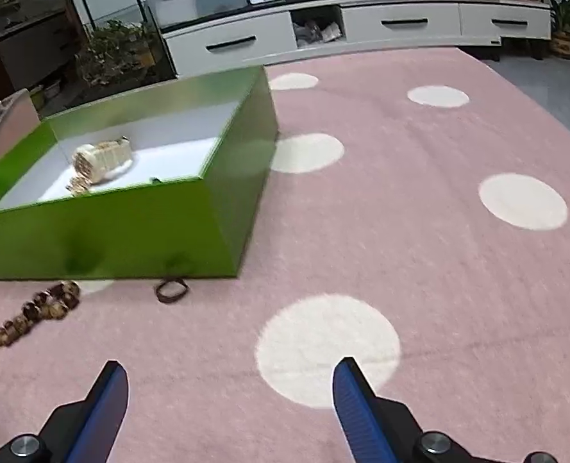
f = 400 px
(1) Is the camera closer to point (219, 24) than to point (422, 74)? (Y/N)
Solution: N
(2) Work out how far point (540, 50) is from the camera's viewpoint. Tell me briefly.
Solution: It's 174.9 cm away.
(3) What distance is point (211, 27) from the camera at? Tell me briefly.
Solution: Roughly 164.6 cm.
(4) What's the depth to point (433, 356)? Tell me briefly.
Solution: 17.9 cm or so.
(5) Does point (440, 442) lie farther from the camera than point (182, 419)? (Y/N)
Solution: N
